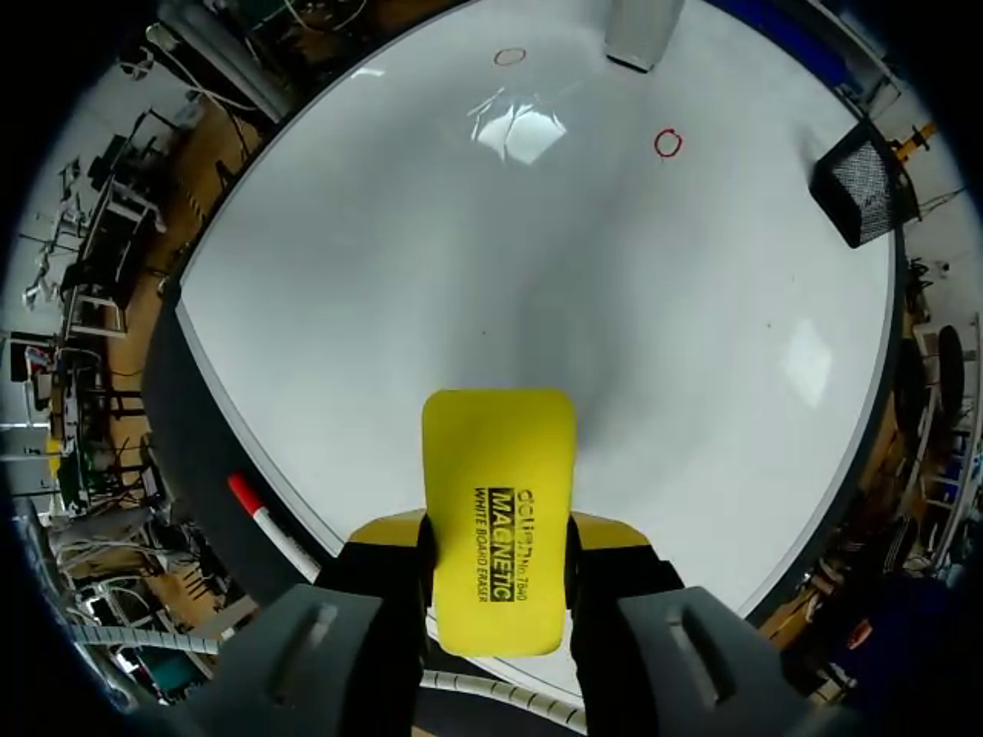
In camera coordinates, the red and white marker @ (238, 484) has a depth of 0.184 meters.
